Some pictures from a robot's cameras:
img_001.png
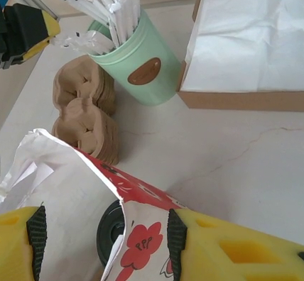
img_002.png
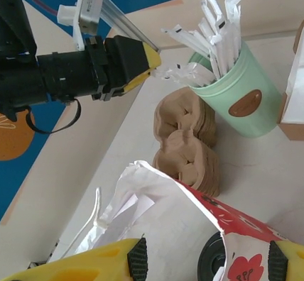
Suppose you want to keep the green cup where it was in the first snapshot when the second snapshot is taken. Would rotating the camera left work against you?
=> Yes
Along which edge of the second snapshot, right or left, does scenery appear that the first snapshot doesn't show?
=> Left
